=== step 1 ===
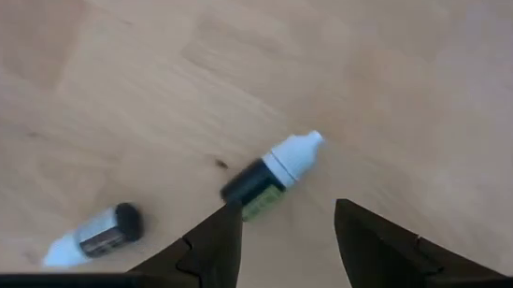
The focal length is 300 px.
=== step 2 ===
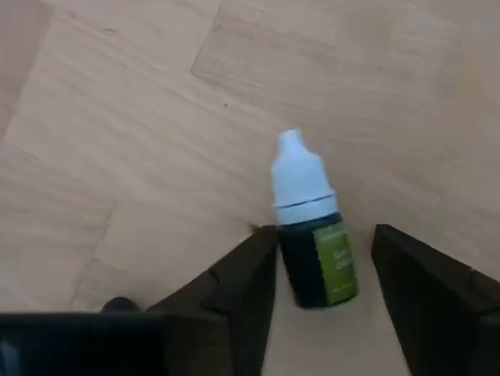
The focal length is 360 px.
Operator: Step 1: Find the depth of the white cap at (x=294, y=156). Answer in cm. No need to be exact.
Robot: Around 13 cm
